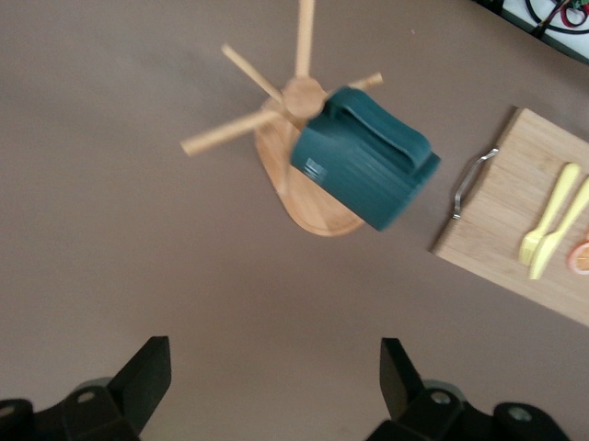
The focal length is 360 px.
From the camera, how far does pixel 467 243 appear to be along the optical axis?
538 millimetres

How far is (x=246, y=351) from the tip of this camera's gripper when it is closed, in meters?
0.452

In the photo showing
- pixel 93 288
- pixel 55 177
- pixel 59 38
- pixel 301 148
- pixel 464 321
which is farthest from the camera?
pixel 464 321

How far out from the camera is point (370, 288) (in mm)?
566

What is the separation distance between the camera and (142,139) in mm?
493

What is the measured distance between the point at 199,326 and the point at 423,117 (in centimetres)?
46.6

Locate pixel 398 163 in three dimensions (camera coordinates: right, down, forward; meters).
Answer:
(0.072, -0.044, 0.256)

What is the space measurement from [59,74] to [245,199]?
29.4 centimetres

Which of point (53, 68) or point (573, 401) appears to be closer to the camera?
point (53, 68)

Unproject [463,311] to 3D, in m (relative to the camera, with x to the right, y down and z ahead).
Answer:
(0.273, 0.144, 0.585)

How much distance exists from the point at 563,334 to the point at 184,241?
649 mm

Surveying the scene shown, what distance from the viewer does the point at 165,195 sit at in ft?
1.686

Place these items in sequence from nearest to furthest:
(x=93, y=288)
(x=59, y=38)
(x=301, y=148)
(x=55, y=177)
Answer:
(x=301, y=148), (x=59, y=38), (x=55, y=177), (x=93, y=288)

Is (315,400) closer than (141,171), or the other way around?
(141,171)

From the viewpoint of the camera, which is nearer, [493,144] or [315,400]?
[493,144]

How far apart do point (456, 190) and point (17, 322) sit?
2.319ft

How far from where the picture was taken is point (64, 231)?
20.49 inches

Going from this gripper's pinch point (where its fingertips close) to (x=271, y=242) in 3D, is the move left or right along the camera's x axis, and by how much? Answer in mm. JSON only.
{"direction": "left", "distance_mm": 28}

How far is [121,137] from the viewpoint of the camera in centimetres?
49.1

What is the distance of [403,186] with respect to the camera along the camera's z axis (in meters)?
0.262

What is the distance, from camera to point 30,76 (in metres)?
0.466

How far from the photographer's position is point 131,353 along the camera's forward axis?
57.7 cm

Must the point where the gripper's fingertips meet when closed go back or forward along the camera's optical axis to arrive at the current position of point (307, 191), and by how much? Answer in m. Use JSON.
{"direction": "forward", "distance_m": 0.349}

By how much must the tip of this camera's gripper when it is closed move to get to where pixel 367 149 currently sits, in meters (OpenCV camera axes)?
(0.061, -0.117, 0.095)

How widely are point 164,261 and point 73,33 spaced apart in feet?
1.069

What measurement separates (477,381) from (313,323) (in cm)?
31.5

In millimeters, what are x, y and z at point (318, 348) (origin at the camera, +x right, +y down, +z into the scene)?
(36, 206, 590)
